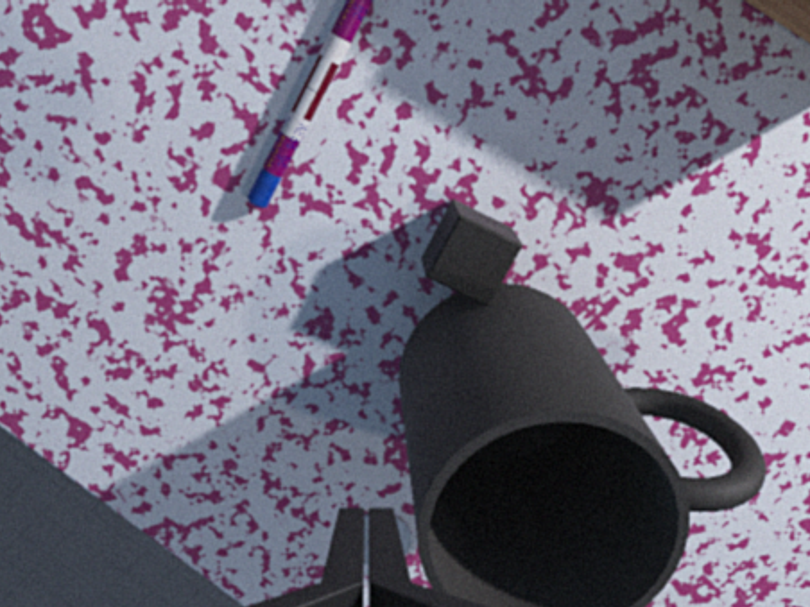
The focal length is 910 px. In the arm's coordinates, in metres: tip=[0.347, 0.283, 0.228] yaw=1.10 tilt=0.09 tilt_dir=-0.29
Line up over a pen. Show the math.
Pen: pixel (309, 101)
Going straight down, the gripper lands at: (358, 265)
Error right in the picture ~ -0.015 m
Error up in the picture ~ 0.058 m
Picture right, in the arm's axes = (cos(yaw), sin(yaw)) = (cos(1.10), sin(1.10)) = (0.454, 0.891)
Picture up, in the arm's axes = (-sin(yaw), cos(yaw)) = (-0.891, 0.454)
Move = error right * picture right + error up * picture up = -0.015 * (0.454, 0.891) + 0.058 * (-0.891, 0.454) = (-0.058, 0.013) m
New position = tip + move = (0.347, 0.283) + (-0.058, 0.013) = (0.289, 0.296) m
Length of the move = sqrt((-0.058)**2 + 0.013**2) = 0.059 m
Already lined up (within 0.02 m)? 0.059 >= 0.02, so no
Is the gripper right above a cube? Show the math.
Cube: pixel (470, 253)
Going straight down, the gripper lands at: (358, 265)
Error right in the picture ~ 0.037 m
Error up in the picture ~ 0.011 m
Picture right, in the arm's axes = (cos(yaw), sin(yaw)) = (cos(1.10), sin(1.10)) = (0.454, 0.891)
Picture up, in the arm's axes = (-sin(yaw), cos(yaw)) = (-0.891, 0.454)
Move = error right * picture right + error up * picture up = 0.037 * (0.454, 0.891) + 0.011 * (-0.891, 0.454) = (0.007, 0.038) m
New position = tip + move = (0.347, 0.283) + (0.007, 0.038) = (0.354, 0.321) m
Length of the move = sqrt(0.007**2 + 0.038**2) = 0.039 m
Lined up (within 0.02 m)? 0.039 >= 0.02, so no
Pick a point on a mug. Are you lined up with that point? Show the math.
Mug: pixel (549, 487)
Going straight down, the gripper lands at: (358, 265)
Error right in the picture ~ 0.067 m
Error up in the picture ~ -0.072 m
Picture right, in the arm's axes = (cos(yaw), sin(yaw)) = (cos(1.10), sin(1.10)) = (0.454, 0.891)
Picture up, in the arm's axes = (-sin(yaw), cos(yaw)) = (-0.891, 0.454)
Move = error right * picture right + error up * picture up = 0.067 * (0.454, 0.891) + (-0.072) * (-0.891, 0.454) = (0.095, 0.027) m
New position = tip + move = (0.347, 0.283) + (0.095, 0.027) = (0.442, 0.310) m
Length of the move = sqrt(0.095**2 + 0.027**2) = 0.099 m
Lined up (within 0.02 m)? 0.099 >= 0.02, so no
